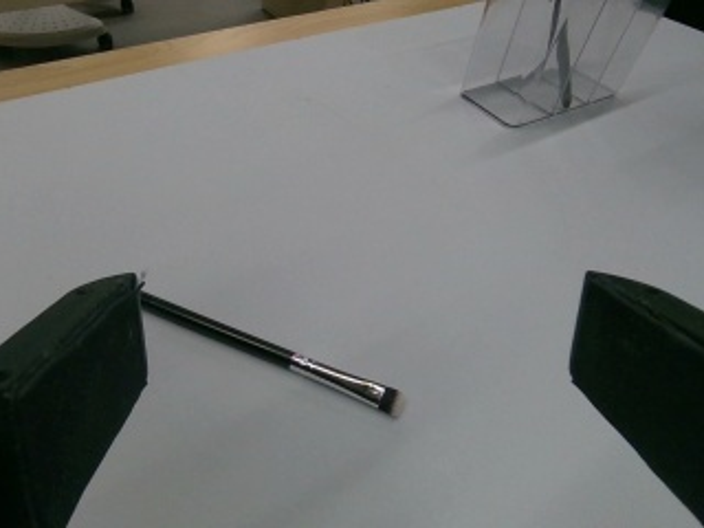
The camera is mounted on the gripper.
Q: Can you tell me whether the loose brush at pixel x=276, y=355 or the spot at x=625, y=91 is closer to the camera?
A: loose brush at pixel x=276, y=355
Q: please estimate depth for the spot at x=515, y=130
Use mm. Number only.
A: 357
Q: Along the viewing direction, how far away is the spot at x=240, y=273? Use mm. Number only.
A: 237
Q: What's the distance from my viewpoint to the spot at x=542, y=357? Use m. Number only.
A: 0.225
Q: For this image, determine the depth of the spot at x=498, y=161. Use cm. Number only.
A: 32.8
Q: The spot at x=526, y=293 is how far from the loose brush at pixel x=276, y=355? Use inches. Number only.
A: 5.2
